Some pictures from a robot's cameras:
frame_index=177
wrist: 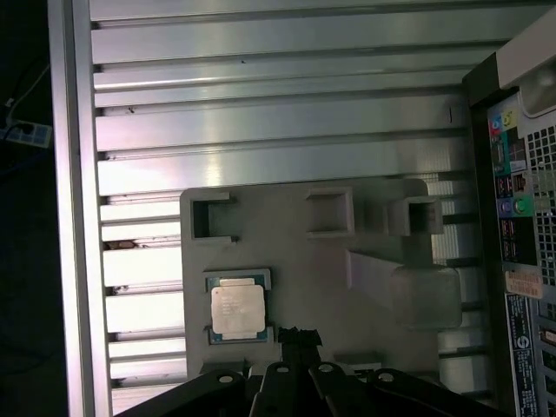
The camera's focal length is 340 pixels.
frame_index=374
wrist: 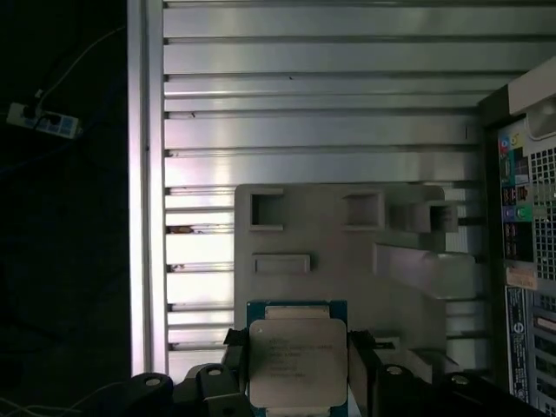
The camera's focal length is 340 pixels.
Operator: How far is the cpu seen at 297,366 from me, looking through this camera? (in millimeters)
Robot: Approx. 142 mm.
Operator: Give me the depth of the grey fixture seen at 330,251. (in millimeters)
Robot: Approx. 351 mm.
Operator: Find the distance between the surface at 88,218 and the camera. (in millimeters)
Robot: Approx. 1158 mm.
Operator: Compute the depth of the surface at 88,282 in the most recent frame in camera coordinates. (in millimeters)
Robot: Approx. 1154 mm.
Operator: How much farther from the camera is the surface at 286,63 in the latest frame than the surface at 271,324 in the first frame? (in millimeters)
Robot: 71 mm.
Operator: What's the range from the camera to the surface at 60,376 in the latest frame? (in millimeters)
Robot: Approx. 1146 mm.
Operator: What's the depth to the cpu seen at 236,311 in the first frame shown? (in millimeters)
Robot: Approx. 280 mm.
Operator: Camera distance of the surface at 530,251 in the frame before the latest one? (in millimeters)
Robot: Approx. 258 mm.
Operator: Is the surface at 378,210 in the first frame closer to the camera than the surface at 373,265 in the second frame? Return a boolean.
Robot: True
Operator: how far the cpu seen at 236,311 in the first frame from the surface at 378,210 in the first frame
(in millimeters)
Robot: Approx. 149 mm.
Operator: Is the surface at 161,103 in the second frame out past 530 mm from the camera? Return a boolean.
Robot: False
